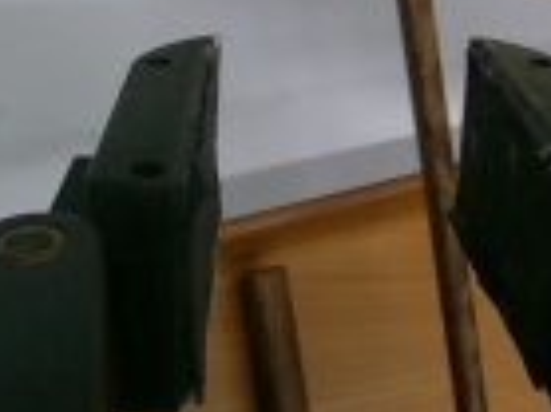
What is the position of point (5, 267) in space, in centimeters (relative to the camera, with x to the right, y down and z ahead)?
(-2.2, 0.5, 7.0)

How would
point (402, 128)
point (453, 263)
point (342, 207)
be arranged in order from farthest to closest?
point (402, 128)
point (342, 207)
point (453, 263)

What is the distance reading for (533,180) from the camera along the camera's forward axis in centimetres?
8.4

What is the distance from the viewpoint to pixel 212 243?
0.095m

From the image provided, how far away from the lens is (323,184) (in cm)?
15.7

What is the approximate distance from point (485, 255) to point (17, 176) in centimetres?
7.4

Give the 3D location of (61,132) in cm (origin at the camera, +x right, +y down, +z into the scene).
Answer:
(-3.4, -1.2, 13.8)

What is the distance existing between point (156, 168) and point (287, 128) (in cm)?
7.7

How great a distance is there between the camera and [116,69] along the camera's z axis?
0.464 ft

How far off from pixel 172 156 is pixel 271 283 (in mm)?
66

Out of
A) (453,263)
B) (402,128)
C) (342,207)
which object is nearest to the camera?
(453,263)

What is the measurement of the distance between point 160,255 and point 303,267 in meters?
0.072

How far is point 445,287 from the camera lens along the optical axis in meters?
0.111

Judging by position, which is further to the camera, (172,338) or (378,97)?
(378,97)

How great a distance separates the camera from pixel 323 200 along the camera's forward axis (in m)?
0.142

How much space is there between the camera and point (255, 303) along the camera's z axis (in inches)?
5.63

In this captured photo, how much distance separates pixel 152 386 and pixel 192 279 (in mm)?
11

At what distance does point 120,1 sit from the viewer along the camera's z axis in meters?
0.141

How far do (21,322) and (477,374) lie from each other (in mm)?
78

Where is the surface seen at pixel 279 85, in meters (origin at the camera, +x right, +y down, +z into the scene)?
(0.001, -0.022, 0.154)

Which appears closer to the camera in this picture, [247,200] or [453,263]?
[453,263]

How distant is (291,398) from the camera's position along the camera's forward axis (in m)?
0.144

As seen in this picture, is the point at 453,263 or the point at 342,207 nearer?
the point at 453,263
